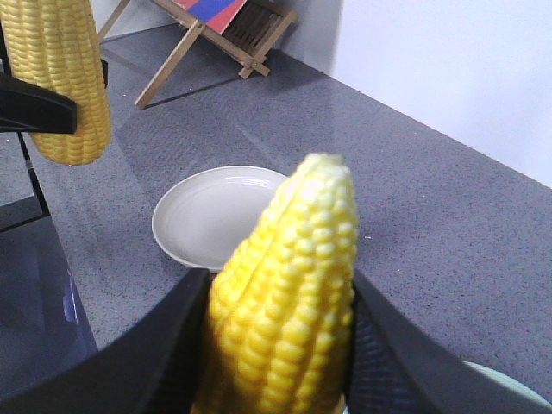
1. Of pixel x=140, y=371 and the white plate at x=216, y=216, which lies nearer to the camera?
Pixel x=140, y=371.
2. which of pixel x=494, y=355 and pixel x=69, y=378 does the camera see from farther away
Pixel x=494, y=355.
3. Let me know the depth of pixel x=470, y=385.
6.7 centimetres.
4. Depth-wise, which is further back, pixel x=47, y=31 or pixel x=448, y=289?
Pixel x=448, y=289.
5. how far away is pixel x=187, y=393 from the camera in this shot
9.2 centimetres.
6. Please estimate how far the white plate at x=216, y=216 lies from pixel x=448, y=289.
30.6 centimetres.
